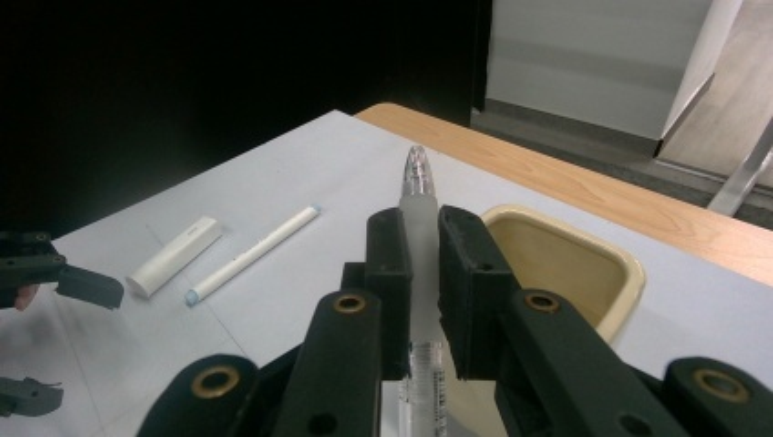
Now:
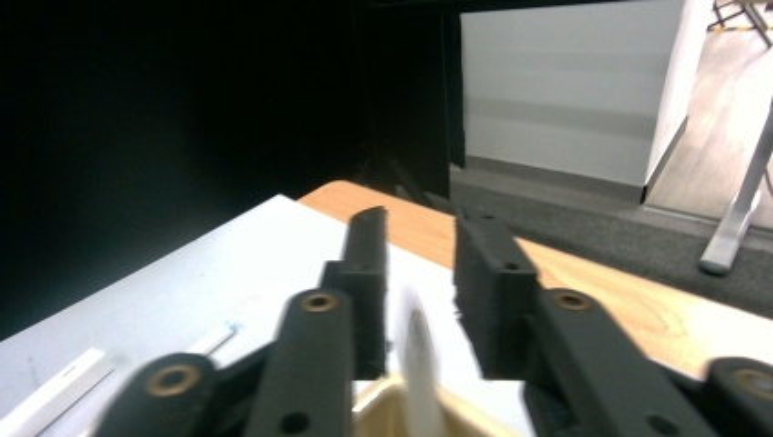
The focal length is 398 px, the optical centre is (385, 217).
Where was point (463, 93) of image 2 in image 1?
[491, 33]
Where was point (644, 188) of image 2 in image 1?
[659, 142]
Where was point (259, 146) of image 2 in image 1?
[292, 71]
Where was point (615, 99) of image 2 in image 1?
[645, 49]
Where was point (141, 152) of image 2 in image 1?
[186, 66]
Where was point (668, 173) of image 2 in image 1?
[684, 130]
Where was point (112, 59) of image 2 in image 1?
out of view
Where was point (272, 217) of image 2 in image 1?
[333, 128]
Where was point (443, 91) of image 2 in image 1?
[475, 28]
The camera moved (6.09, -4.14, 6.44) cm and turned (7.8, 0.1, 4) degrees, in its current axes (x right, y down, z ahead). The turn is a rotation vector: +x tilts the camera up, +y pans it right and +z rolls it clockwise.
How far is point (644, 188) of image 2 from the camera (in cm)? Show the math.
Same point in image 1: (659, 142)
Lens distortion: small
Without the rotation = (659, 142) rotated by (-7.8, -0.1, -4) degrees = (649, 179)
Parallax in y = 179 - 188 = -9 px, too small to triangulate
Estimated depth: about 145.4 cm
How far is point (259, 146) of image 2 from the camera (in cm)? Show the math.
Same point in image 1: (292, 71)
Lens distortion: small
Without the rotation = (292, 71) rotated by (-7.8, -0.1, -4) degrees = (287, 136)
Parallax in x = 287 - 259 = 28 px
Pixels from centre = 287 - 385 = -98 px
Depth = (focal length * move right - pixels from centre * move ahead) / parallax = (398 * 6.09 - (-98) * 6.44) / 28 = (2423.82 - (-631.12)) / 28 = 3054.94 / 28 = 109.1 cm
